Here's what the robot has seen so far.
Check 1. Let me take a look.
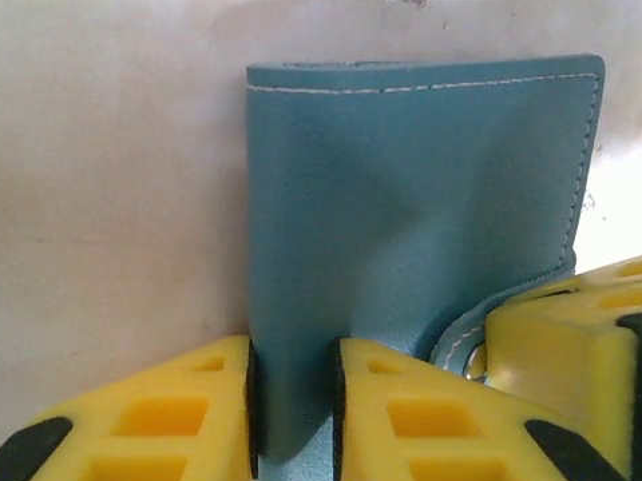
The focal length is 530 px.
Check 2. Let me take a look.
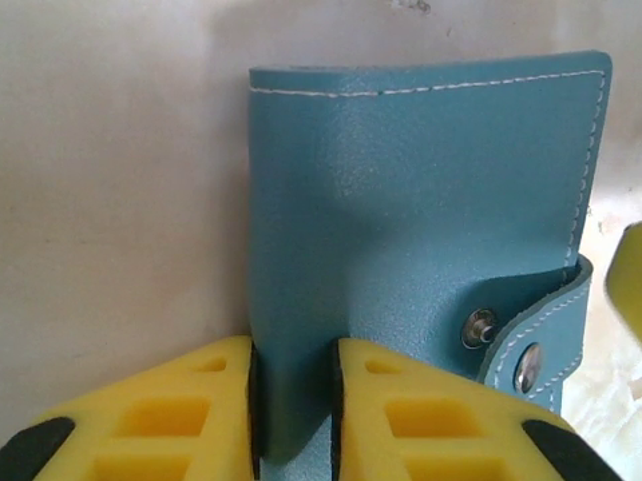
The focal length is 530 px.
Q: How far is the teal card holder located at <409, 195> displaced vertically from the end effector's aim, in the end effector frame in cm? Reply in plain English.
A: Just 3.2 cm up.
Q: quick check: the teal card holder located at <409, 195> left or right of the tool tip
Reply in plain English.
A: My answer: right.
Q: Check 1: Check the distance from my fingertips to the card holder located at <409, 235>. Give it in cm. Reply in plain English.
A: About 3.1 cm straight-line.
